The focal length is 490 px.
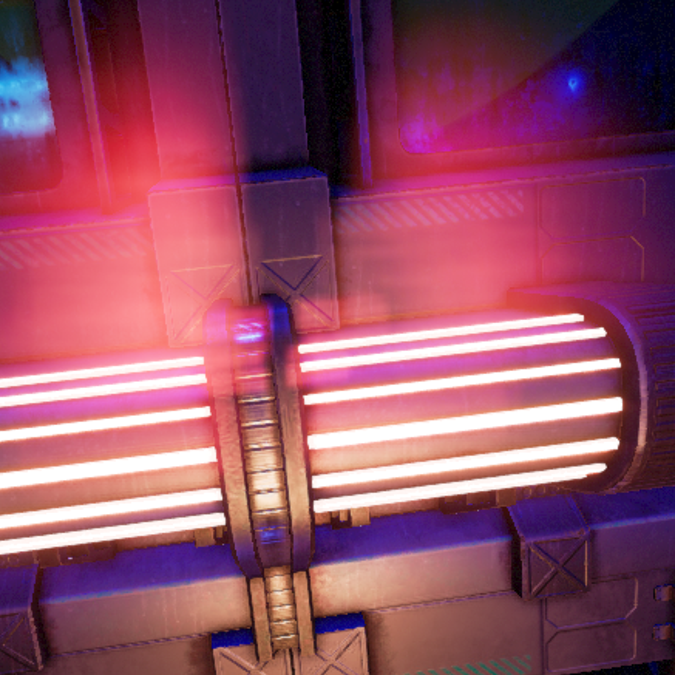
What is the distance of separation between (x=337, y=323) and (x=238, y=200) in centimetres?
77

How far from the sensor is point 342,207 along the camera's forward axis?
2571 millimetres

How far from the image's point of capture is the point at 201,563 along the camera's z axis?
108 inches

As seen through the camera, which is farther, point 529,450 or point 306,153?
point 306,153

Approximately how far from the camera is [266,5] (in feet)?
9.03

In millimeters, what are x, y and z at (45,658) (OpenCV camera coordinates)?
(-1639, 1804, 2540)

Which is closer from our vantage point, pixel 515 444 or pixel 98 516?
pixel 98 516

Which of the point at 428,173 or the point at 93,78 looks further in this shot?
the point at 428,173

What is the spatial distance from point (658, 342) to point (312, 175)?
1575 mm

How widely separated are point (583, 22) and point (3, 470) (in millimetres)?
4084

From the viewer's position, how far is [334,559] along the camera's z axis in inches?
112

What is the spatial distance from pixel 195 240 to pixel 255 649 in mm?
2136

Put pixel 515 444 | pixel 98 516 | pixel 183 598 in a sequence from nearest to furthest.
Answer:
pixel 98 516 → pixel 515 444 → pixel 183 598

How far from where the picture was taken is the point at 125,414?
171 centimetres

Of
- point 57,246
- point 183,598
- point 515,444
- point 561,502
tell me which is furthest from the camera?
point 561,502

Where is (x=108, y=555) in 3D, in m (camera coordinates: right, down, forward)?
(-1.28, 1.21, 2.58)

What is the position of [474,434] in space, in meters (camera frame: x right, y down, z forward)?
(0.51, 0.37, 1.95)

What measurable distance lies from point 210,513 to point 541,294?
1.81 meters

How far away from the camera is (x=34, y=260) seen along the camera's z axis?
91.1 inches

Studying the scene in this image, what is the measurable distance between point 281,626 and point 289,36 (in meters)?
3.22

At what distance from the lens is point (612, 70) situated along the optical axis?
137 inches

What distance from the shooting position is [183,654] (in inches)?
108

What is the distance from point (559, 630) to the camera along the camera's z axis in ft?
10.4
